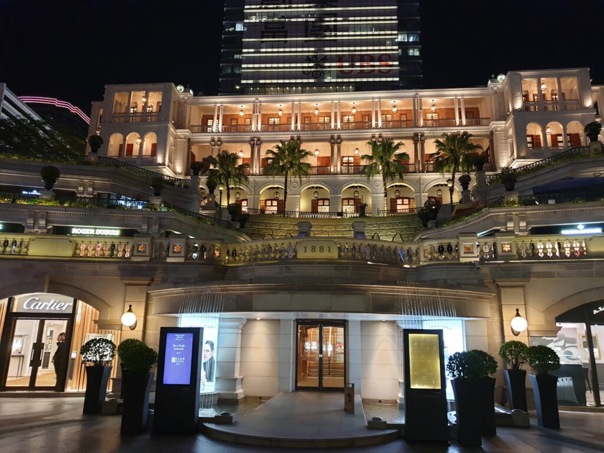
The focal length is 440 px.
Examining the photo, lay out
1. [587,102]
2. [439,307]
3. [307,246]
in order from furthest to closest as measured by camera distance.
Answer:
[587,102] > [307,246] > [439,307]

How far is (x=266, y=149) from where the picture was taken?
2635 inches

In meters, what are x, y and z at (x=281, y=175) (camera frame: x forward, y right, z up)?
(61.25, -2.91, 7.09)

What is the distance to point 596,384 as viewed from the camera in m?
15.4

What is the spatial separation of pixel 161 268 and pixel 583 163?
30.7 meters

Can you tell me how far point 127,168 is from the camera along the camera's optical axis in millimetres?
40062

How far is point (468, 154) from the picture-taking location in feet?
170

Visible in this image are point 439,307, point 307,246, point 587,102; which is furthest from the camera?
point 587,102

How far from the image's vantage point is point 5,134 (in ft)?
173

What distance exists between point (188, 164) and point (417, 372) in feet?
198

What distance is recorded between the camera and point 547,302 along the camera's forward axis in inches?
625

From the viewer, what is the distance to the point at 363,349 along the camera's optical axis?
15664 millimetres

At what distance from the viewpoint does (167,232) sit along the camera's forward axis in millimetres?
29906

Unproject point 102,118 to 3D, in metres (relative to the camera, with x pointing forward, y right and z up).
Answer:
(64.62, -29.26, 15.86)

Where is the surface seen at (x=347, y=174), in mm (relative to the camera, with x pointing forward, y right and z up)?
(61375, 6361, 7264)

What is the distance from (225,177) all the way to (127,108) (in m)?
23.5

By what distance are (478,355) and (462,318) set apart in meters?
4.69

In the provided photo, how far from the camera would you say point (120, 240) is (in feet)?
58.6

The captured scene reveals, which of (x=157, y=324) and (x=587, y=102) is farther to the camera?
(x=587, y=102)

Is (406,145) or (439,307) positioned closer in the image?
(439,307)

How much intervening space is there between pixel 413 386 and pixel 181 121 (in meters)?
63.9

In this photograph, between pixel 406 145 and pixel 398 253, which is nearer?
pixel 398 253

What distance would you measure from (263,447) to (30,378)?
12463mm
